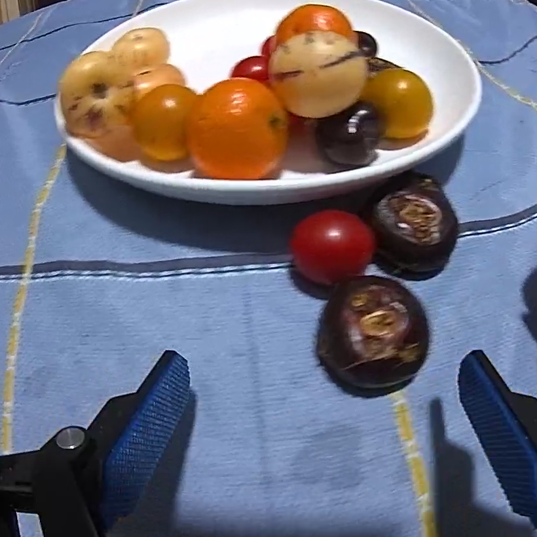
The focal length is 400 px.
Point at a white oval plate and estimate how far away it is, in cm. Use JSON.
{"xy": [453, 63], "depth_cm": 23.3}
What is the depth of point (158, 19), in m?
0.258
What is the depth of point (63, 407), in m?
0.123
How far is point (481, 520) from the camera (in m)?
0.111
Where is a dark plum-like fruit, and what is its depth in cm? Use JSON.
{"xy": [348, 135], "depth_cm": 17.3}
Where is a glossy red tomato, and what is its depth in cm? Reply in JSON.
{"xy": [332, 245], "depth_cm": 14.6}
